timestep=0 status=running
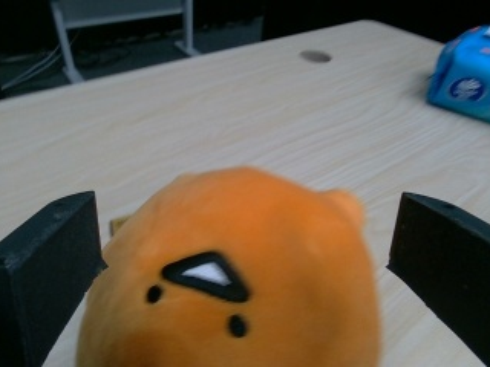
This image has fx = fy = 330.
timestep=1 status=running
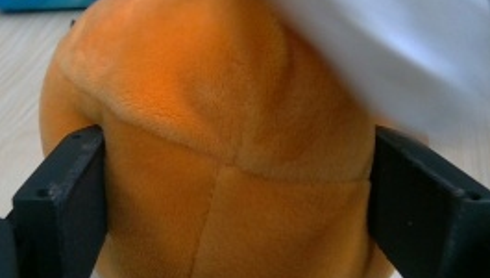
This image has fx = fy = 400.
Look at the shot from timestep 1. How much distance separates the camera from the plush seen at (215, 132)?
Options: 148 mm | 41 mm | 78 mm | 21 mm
78 mm
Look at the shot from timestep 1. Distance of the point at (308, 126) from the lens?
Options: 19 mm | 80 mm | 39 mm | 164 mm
80 mm
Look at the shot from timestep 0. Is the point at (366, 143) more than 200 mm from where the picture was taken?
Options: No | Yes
Yes
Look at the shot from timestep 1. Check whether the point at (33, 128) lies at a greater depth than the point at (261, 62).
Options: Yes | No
Yes
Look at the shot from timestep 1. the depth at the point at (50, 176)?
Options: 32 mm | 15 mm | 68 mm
68 mm
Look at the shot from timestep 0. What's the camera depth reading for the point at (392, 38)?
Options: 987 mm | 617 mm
617 mm
